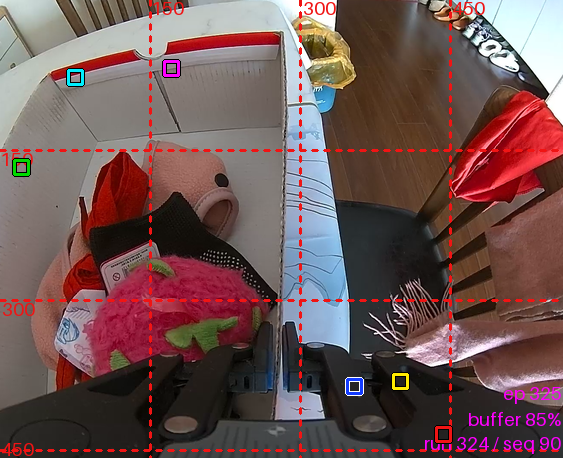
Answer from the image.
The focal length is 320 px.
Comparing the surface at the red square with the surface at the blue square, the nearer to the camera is the surface at the red square.
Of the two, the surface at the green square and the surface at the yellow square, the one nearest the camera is the surface at the yellow square.
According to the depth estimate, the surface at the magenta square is 9.8 inches from the camera.
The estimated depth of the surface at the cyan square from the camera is 9.4 inches.
